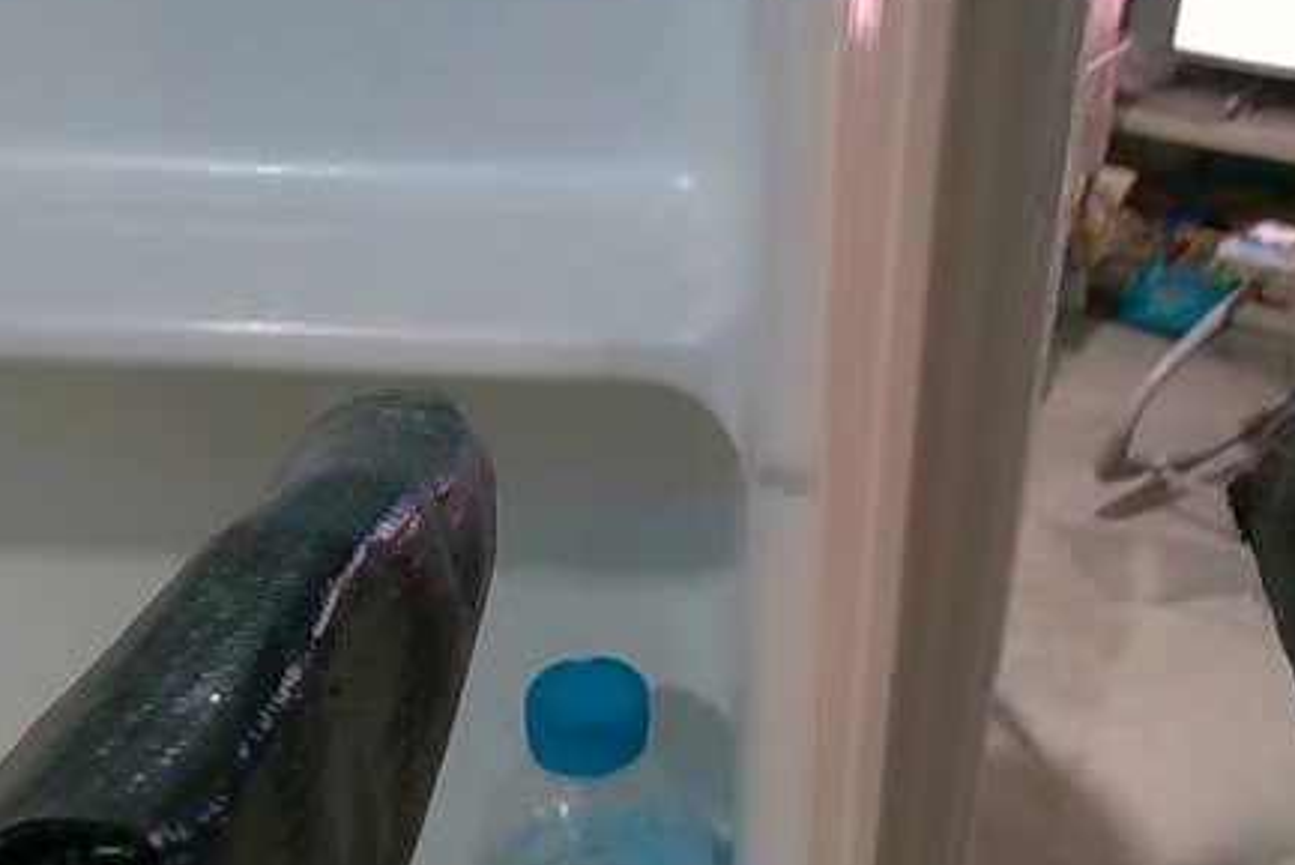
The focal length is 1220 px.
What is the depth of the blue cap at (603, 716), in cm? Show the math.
True size ≈ 2.9 cm
Endpoints: (524, 716), (647, 716)
Size in the image = 647 − 524 = 123 px
Distance from the camera = focal length × true size / size in the image = 1220 × 2.9 / 123 = 28.8 cm
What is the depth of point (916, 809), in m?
0.319
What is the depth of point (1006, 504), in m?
0.282
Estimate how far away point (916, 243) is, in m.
0.237
